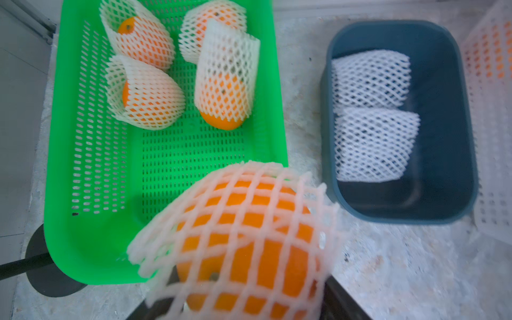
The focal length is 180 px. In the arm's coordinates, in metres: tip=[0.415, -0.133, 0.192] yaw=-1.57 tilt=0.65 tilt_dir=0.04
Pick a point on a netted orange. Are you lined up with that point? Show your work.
Netted orange: at (249, 235)
Going straight down, the gripper lands at: (250, 266)
Error right in the picture ≈ 0.001 m
Error up in the picture ≈ 0.019 m
Picture right, in the arm's axes = (cos(yaw), sin(yaw)) = (cos(-1.57), sin(-1.57)) = (0.001, -1.000)
Picture up, in the arm's axes = (-sin(yaw), cos(yaw)) = (1.000, 0.001)
Move = error right × picture right + error up × picture up = 0.001 × (0.001, -1.000) + 0.019 × (1.000, 0.001) = (0.019, -0.001) m
Goal = tip + move = (0.415, -0.133) + (0.019, -0.001) = (0.434, -0.134) m
Length of the move = √(0.019² + (-0.001)²) = 0.019 m
Lined up (within 0.02 m)? 0.019 < 0.02, so yes
